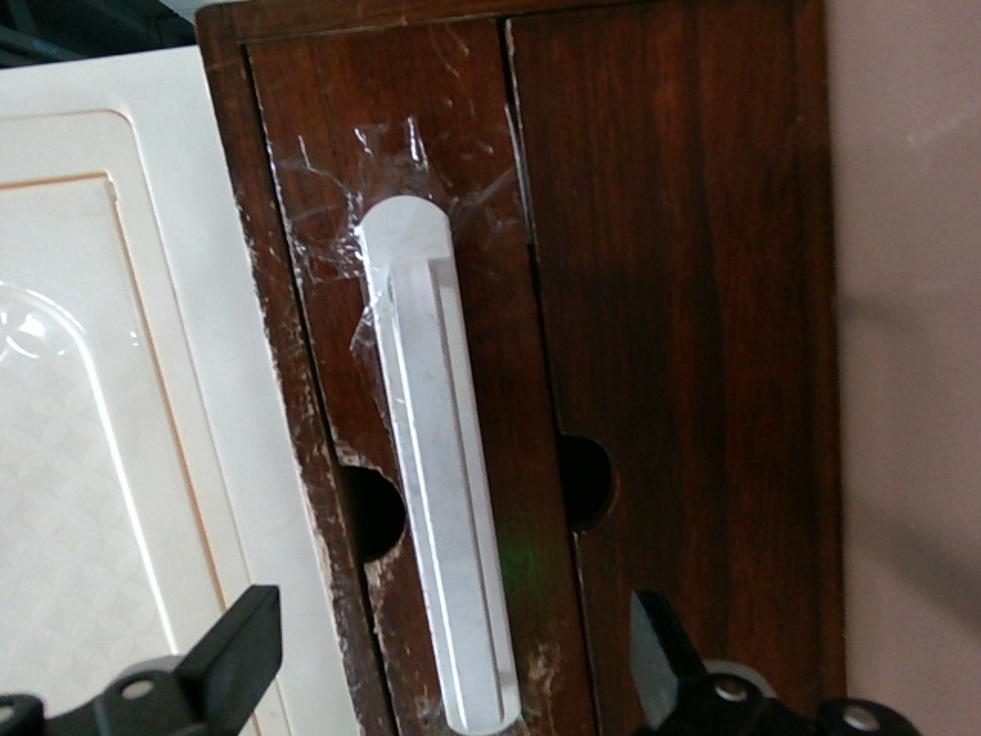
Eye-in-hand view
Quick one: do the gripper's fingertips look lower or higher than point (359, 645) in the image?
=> higher
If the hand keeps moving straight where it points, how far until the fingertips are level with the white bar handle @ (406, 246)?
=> about 4.9 cm
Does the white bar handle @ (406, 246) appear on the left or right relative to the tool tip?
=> left
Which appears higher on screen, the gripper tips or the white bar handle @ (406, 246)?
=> the white bar handle @ (406, 246)
